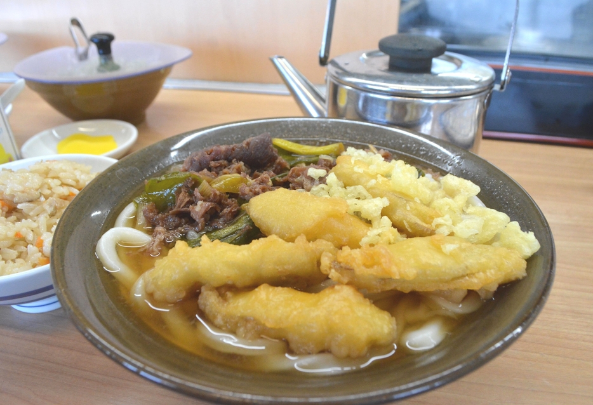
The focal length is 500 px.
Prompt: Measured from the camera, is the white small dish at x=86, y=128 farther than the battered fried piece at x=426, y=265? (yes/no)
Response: Yes.

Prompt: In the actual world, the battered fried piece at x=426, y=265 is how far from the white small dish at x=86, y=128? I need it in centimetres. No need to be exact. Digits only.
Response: 34

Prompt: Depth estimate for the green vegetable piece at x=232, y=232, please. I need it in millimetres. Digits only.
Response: 252

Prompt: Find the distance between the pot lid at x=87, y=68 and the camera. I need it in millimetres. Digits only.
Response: 449

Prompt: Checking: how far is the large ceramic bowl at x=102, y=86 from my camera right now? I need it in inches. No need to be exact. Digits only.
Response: 16

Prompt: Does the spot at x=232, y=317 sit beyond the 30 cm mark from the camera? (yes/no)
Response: No.

